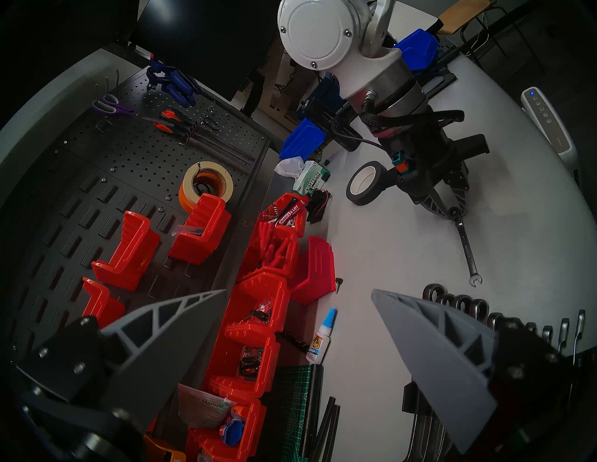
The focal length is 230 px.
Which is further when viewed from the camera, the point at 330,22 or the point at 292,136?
the point at 292,136

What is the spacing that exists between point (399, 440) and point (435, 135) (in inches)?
14.51

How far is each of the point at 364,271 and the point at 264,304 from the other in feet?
0.708

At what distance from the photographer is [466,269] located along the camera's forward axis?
27.4cm

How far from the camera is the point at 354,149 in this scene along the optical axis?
2.302 feet

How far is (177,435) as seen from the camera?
1.214ft

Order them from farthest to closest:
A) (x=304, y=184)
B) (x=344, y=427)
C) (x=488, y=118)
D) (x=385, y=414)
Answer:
(x=304, y=184) > (x=488, y=118) > (x=344, y=427) > (x=385, y=414)

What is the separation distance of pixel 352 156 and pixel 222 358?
64.7 cm

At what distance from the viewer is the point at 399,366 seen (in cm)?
28.6

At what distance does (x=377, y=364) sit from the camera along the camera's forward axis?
31.6 cm

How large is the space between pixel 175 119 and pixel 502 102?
78.6 centimetres

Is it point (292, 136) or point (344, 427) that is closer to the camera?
point (344, 427)

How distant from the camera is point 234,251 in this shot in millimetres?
614

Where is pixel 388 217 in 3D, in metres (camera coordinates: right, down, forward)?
(0.181, -0.029, 0.444)

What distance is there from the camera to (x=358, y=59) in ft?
0.644

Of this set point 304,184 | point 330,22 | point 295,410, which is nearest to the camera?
point 330,22

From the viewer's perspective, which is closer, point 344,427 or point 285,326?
point 344,427

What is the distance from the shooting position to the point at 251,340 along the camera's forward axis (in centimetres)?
40.5

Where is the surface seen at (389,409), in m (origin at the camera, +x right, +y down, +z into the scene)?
(0.121, 0.235, 0.265)

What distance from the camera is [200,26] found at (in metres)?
0.500

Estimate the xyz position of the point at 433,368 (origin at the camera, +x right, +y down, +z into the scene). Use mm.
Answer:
(44, 44, 65)

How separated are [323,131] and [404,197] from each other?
369mm

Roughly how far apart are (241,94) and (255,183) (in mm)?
385
